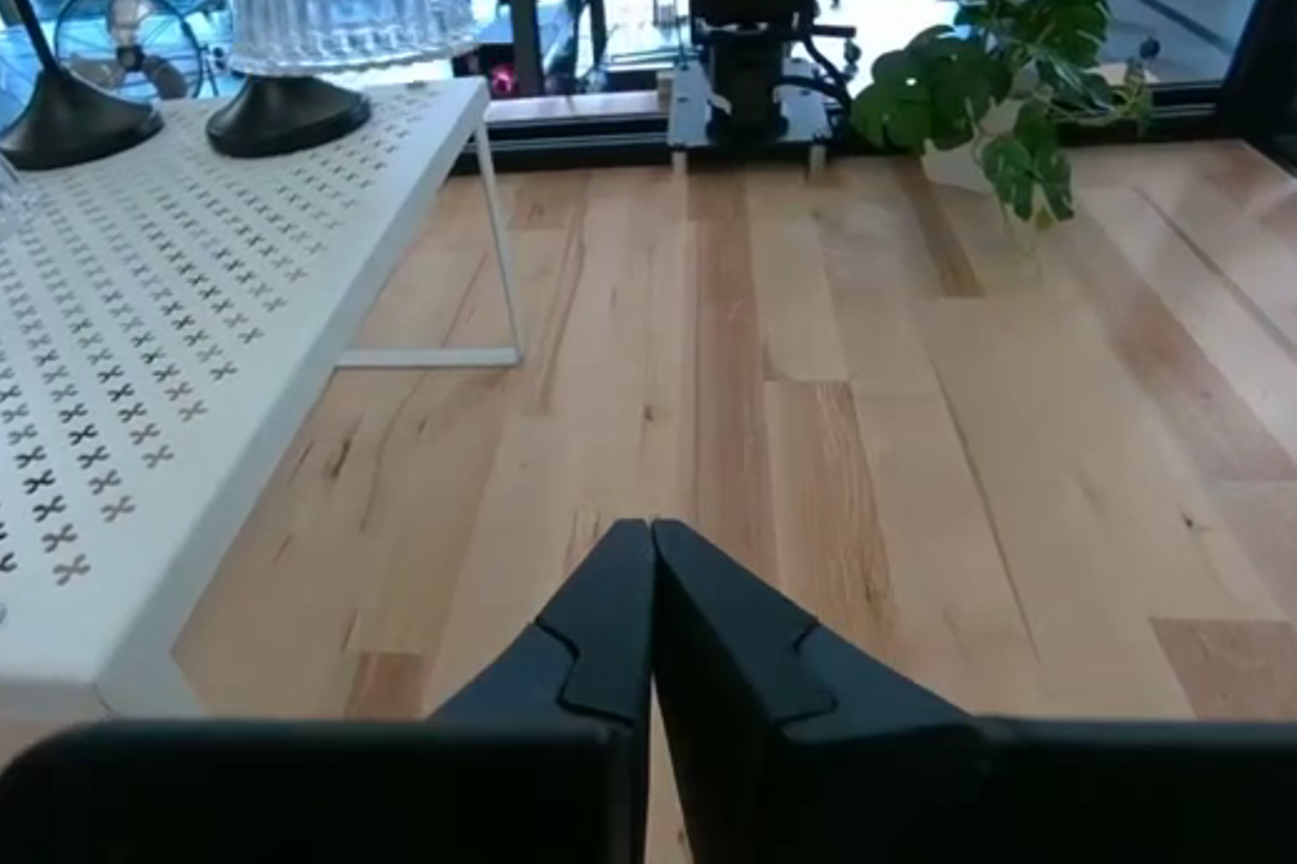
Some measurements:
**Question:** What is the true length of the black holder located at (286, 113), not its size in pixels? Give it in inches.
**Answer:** 2.6

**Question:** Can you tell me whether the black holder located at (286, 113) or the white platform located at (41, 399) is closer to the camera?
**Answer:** white platform

